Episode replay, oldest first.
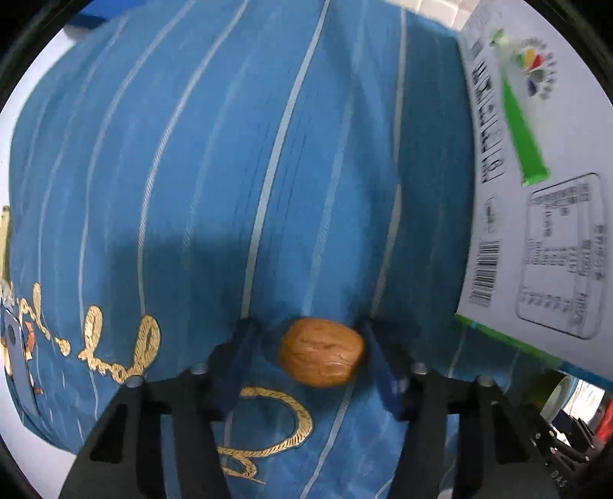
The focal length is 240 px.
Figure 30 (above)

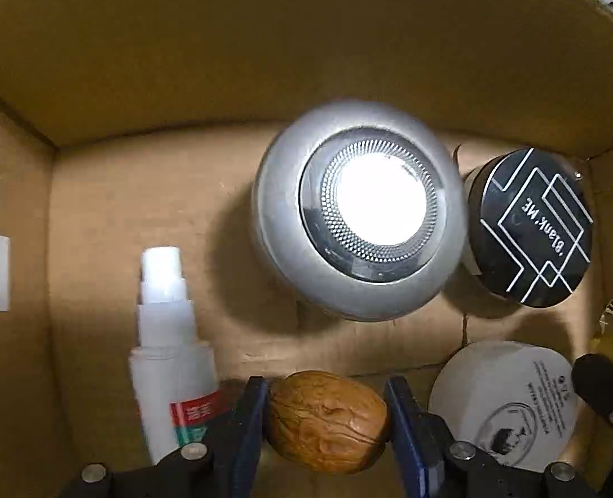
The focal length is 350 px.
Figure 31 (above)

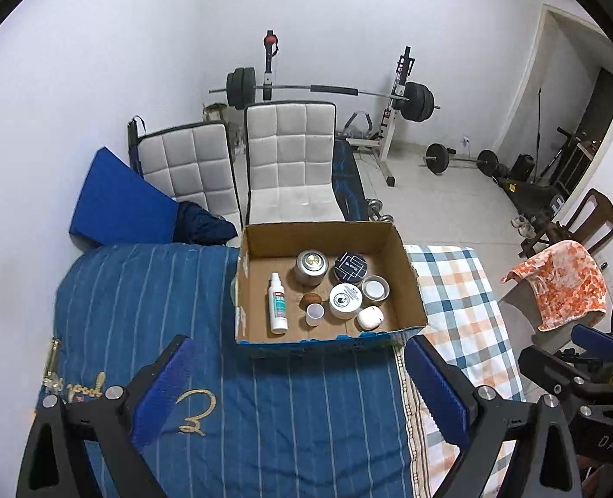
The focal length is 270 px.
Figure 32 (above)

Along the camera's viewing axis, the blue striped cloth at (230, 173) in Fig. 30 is 0.112 m out.
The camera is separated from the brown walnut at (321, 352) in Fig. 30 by 0.091 m.
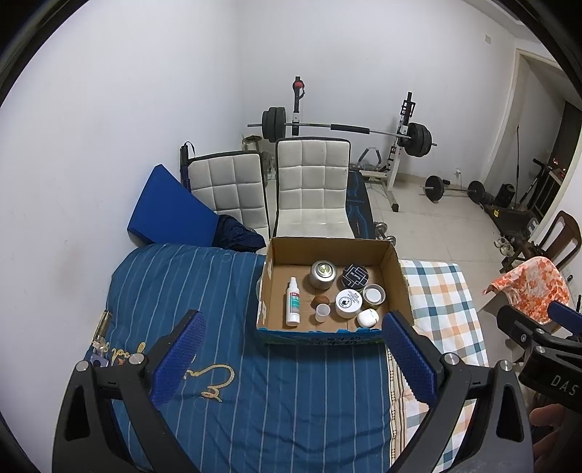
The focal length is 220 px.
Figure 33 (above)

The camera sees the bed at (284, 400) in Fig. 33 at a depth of 0.394 m.
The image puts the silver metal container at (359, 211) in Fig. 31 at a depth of 0.091 m.
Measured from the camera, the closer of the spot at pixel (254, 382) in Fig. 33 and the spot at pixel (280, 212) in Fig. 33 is the spot at pixel (254, 382) in Fig. 33.
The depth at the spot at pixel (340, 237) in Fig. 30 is 0.115 m.
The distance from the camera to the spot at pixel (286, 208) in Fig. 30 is 0.114 m.
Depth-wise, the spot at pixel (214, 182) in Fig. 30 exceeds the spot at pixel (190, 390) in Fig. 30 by 0.049 m.
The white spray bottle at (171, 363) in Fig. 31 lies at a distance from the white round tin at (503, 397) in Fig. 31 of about 0.118 m.
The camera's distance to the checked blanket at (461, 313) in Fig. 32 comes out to 0.544 m.
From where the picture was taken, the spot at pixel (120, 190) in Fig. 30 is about 0.111 m away.
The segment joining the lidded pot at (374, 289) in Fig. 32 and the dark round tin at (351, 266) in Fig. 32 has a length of 0.072 m.
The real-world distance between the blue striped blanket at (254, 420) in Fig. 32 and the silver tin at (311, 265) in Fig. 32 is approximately 0.325 m.
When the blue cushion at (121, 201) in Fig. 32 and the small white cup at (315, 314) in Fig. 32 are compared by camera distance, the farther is the blue cushion.
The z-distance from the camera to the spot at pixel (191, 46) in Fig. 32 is 1.193 m.
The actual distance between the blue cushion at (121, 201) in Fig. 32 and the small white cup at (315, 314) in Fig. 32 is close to 0.680 m.
